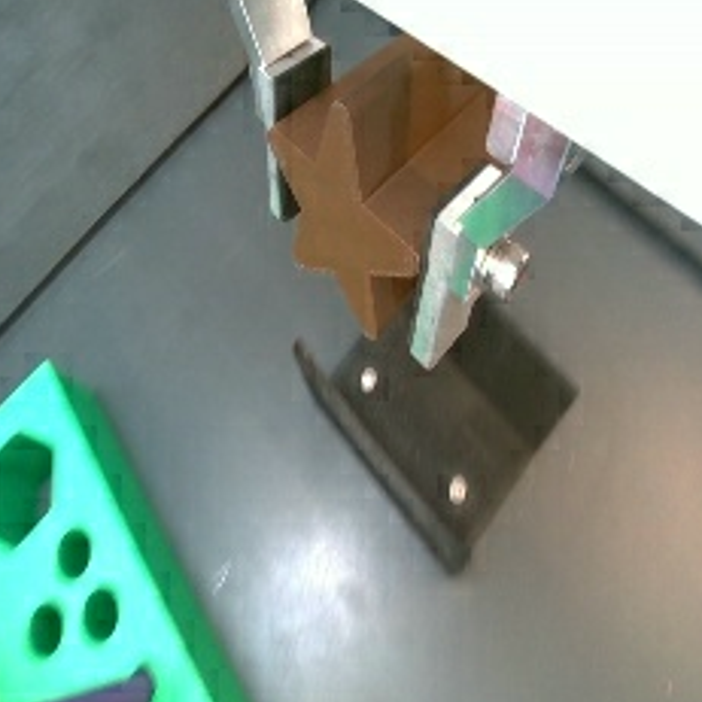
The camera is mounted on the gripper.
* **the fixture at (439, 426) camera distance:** 303 millimeters
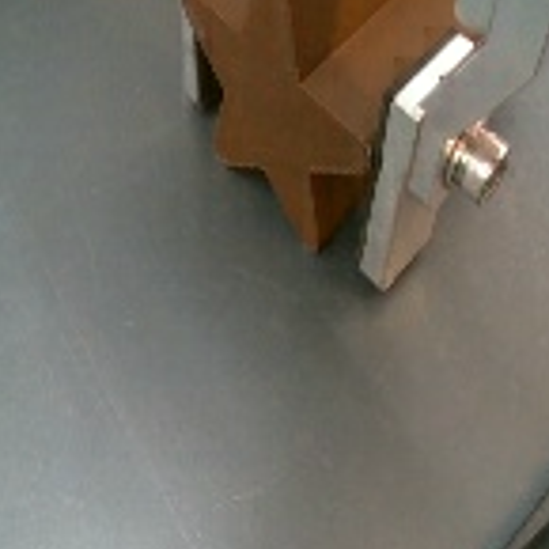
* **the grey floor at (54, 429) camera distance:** 120 millimeters
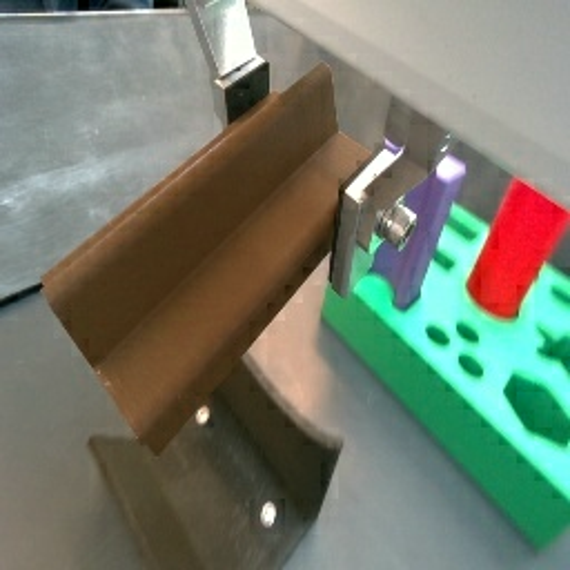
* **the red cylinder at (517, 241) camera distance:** 297 millimeters
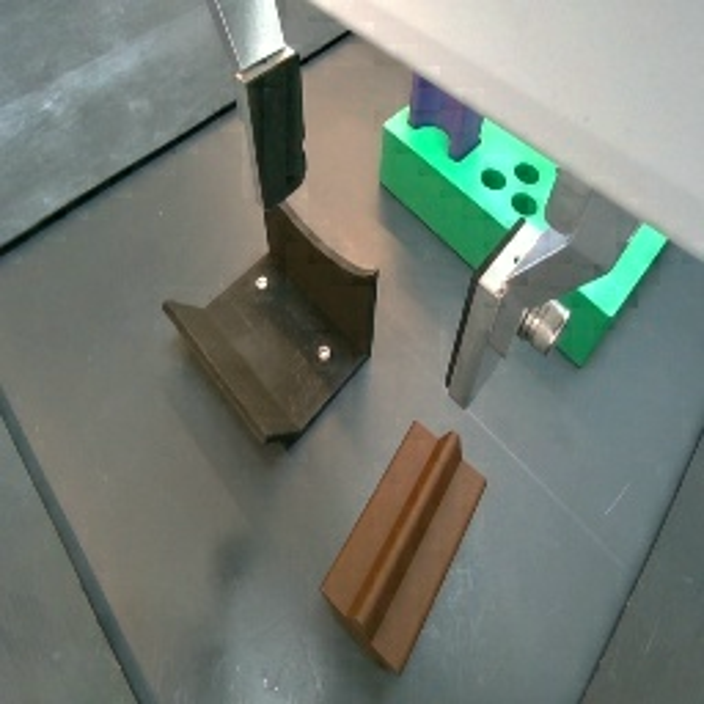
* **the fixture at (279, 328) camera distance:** 346 millimeters
